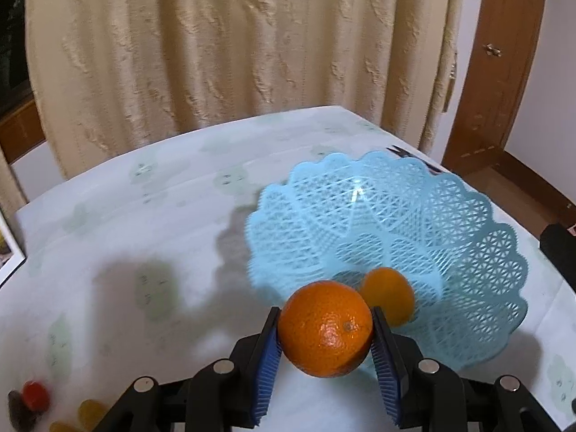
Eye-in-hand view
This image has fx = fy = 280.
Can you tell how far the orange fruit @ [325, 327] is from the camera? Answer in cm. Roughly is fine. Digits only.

9

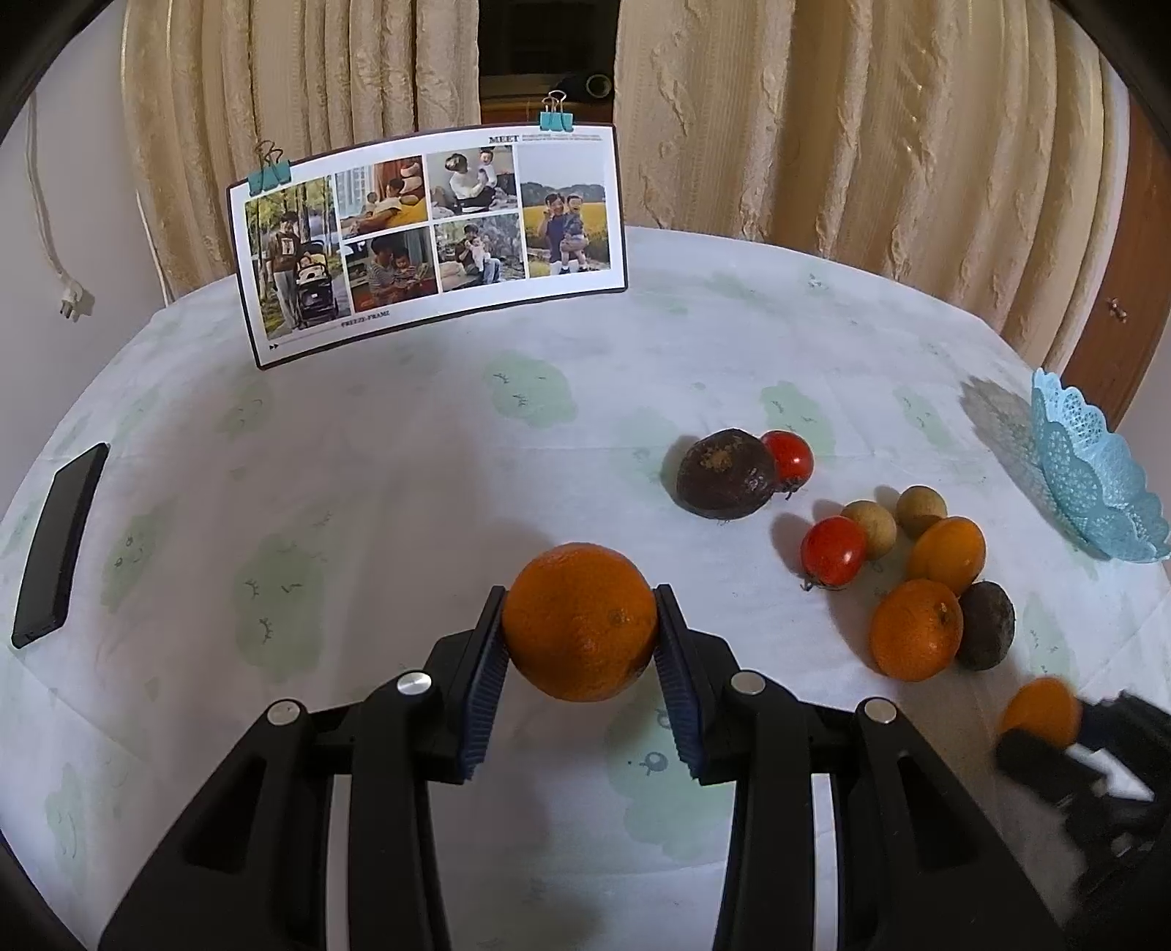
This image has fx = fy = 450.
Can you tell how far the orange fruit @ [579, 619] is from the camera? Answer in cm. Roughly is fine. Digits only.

9

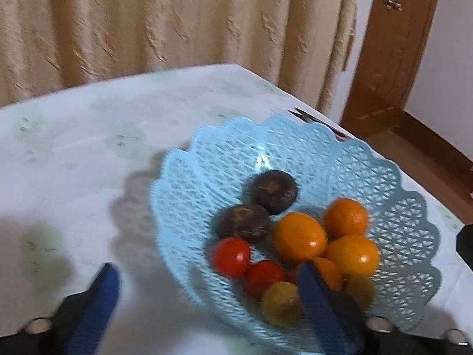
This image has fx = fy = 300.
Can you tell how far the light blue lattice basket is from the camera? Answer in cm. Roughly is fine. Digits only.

24

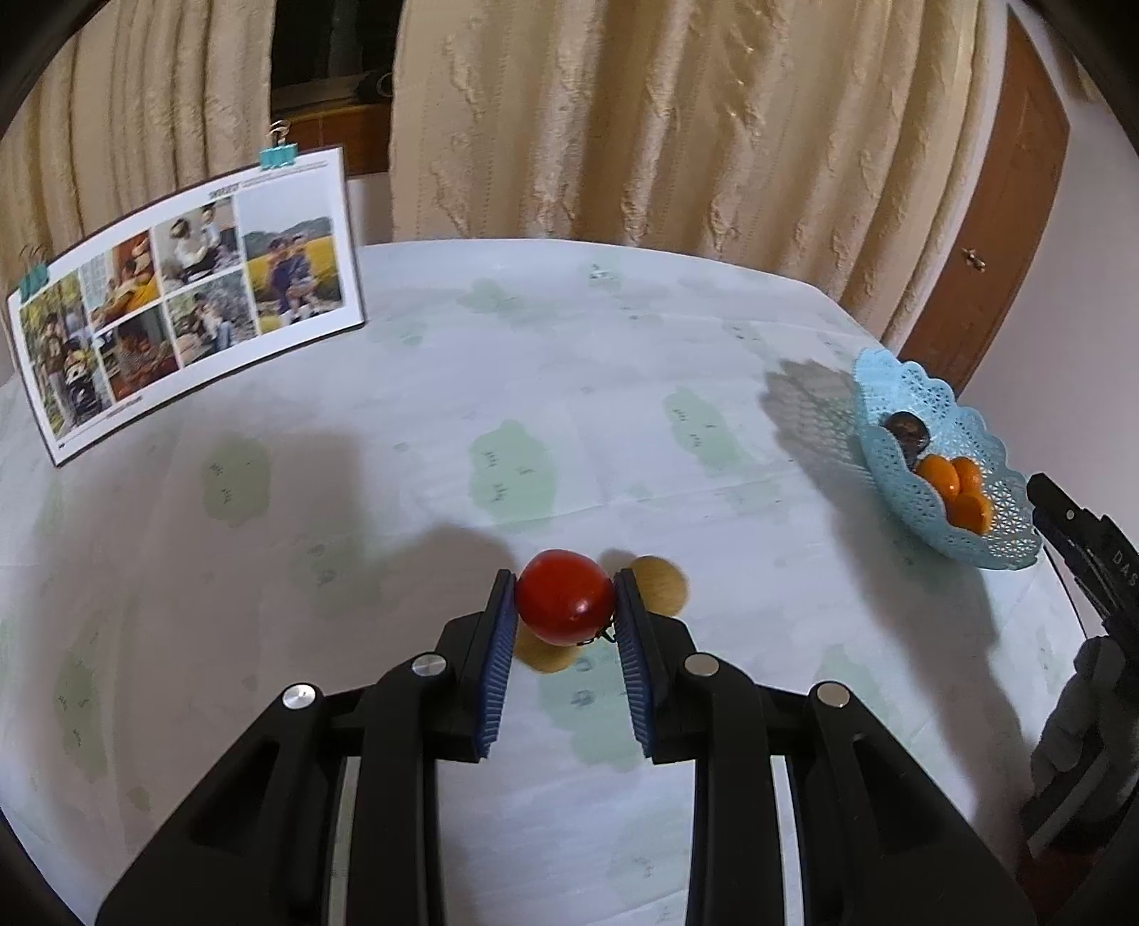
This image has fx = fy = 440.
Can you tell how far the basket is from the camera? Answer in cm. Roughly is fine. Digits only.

30

